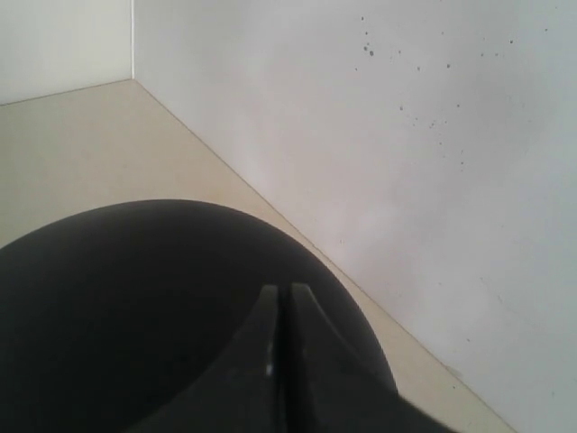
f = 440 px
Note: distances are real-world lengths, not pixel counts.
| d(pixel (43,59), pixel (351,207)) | 621 mm. |
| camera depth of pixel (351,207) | 637 mm. |
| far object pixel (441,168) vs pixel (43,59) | Pixel (43,59). |
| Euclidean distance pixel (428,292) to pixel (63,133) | 663 mm. |
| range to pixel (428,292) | 589 mm. |
